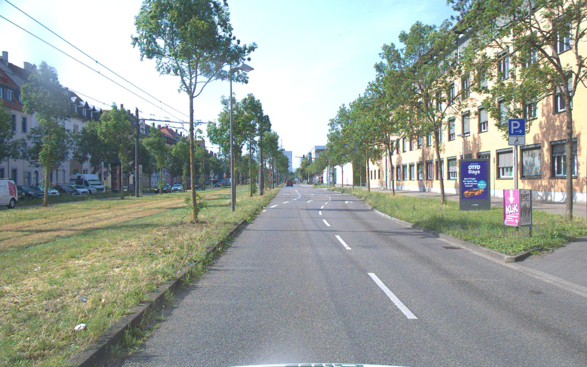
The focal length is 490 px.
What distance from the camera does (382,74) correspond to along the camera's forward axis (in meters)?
29.4

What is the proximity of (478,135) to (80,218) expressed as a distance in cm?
3041

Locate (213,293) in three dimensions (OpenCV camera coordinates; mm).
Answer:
(-1189, 1510, 6924)

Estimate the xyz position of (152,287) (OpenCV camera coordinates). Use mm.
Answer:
(-1868, 1299, 6305)

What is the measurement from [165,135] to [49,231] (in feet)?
130

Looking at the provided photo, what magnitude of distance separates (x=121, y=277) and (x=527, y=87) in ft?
56.7

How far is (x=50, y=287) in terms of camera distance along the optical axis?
6945 mm

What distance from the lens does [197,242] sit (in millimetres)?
11070

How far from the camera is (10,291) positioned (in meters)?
6.50

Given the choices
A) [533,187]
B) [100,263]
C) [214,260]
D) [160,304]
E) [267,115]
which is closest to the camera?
[160,304]

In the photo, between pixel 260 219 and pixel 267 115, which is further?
pixel 267 115

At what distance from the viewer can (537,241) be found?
11423 millimetres

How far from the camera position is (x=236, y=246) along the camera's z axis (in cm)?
1186

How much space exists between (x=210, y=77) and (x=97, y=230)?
20.7 ft

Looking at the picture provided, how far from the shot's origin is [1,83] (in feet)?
207

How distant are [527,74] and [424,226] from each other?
7.45 metres

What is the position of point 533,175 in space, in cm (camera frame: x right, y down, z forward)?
(1514, -34, 3184)

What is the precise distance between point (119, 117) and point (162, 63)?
28298 mm

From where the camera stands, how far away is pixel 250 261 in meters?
9.82

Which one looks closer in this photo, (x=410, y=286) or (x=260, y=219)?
(x=410, y=286)

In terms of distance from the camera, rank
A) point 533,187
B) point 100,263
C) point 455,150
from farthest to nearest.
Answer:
point 455,150
point 533,187
point 100,263

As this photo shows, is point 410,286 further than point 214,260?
No

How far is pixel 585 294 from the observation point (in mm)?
7186
